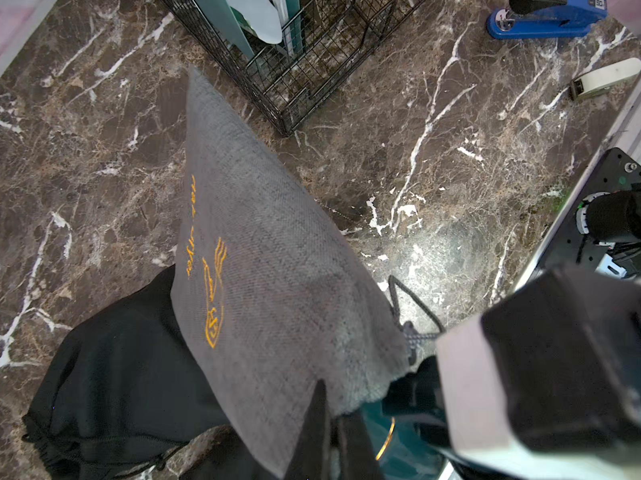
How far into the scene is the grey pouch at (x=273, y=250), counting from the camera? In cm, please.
11.9
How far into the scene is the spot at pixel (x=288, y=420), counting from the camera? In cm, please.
9.7
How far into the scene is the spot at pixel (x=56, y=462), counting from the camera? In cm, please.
29.4
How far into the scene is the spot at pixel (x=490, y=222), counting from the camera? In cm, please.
37.3
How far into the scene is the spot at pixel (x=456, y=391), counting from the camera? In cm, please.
6.7
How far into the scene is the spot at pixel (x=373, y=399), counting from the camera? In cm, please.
8.2
